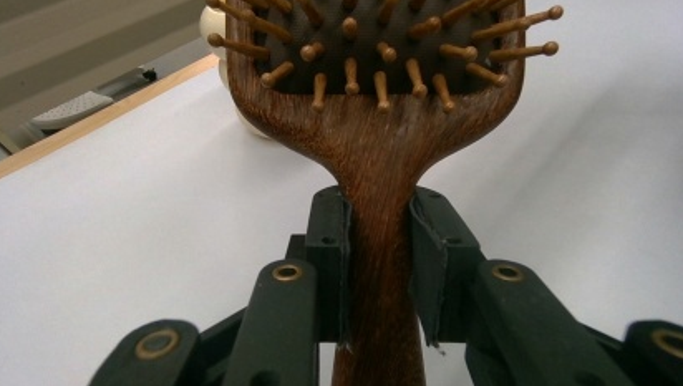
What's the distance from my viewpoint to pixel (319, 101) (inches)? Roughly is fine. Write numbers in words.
Three inches
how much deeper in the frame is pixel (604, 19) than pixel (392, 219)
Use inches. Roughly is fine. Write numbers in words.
Ten inches
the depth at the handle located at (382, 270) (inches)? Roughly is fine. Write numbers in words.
Three inches
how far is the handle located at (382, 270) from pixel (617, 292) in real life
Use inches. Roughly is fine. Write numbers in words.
Six inches
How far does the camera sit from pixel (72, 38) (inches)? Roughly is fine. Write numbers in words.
Forty-five inches
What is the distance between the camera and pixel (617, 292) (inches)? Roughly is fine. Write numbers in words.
Six inches
